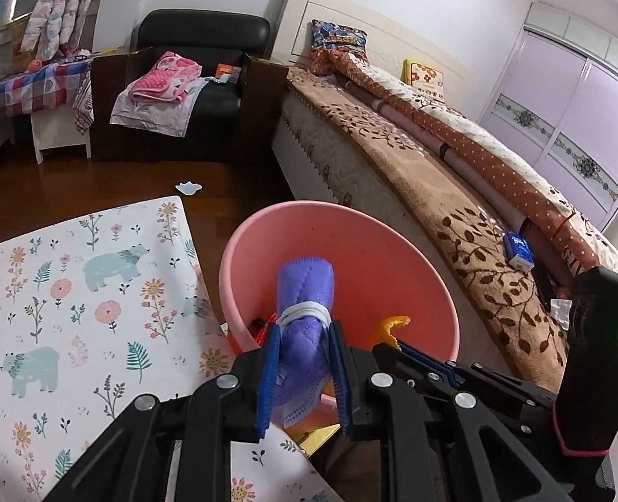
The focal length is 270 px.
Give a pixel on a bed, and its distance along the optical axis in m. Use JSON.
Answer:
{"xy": [464, 190], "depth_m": 0.579}

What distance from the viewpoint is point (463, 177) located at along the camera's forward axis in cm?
65.2

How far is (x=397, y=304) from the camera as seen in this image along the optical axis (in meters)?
0.316

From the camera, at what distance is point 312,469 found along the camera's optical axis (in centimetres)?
13.5

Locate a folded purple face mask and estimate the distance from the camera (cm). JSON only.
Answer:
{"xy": [304, 297], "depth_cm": 13.1}

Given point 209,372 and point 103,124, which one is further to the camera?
point 103,124

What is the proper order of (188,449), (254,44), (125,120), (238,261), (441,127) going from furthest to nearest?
1. (254,44)
2. (125,120)
3. (441,127)
4. (238,261)
5. (188,449)

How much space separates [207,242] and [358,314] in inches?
27.38

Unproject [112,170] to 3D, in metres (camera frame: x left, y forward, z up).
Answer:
(0.922, 1.016, 0.389)

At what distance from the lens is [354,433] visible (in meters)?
0.064

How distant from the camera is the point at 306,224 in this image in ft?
0.983

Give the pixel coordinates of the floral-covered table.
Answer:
(64,316)

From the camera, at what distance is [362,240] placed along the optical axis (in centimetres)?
32.0

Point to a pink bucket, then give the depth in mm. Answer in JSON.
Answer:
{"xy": [353, 244], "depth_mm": 324}

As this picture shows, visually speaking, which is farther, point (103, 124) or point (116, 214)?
point (103, 124)

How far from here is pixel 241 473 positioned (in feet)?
0.410

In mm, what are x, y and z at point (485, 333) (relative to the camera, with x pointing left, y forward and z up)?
(-277, 352, -126)

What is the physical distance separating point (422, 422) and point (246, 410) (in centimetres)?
4.9

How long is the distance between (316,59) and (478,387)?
1.679 metres

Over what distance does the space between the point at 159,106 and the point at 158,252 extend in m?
1.047

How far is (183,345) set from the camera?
176 millimetres
